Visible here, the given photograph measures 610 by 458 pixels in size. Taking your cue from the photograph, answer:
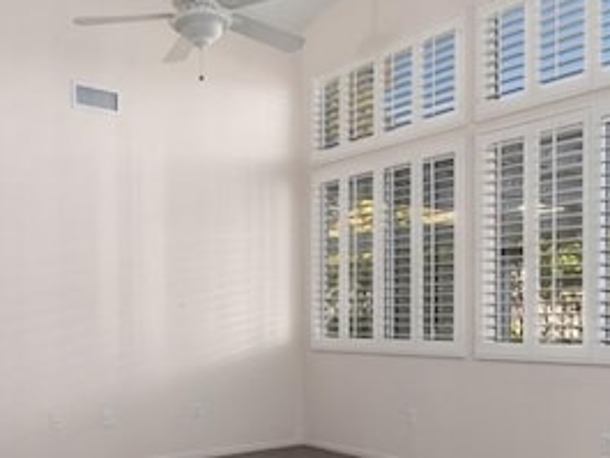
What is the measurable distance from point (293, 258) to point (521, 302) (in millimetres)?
2299

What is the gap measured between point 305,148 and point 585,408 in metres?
3.43

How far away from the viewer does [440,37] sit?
18.5 feet

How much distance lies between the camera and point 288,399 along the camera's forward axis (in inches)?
248

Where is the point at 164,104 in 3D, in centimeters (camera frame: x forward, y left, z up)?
(579, 122, 103)

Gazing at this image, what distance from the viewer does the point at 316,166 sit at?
655 centimetres

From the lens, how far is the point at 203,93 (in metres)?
6.06

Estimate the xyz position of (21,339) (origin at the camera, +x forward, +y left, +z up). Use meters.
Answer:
(4.70, 2.12, -0.82)

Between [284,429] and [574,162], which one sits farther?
[284,429]

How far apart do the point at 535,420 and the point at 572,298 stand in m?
0.86

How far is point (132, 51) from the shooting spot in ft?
18.4

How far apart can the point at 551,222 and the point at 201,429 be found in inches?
127

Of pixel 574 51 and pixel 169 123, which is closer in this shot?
pixel 574 51

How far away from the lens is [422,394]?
17.6 feet

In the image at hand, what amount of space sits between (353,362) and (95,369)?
226 cm

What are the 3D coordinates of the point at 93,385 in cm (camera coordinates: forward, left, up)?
(503, 169, -124)

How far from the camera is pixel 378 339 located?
576 centimetres

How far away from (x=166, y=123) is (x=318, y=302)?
214 centimetres

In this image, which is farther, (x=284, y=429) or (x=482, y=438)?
(x=284, y=429)

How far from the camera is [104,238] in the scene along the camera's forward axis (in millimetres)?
5262

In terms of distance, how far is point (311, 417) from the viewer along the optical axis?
20.6 ft
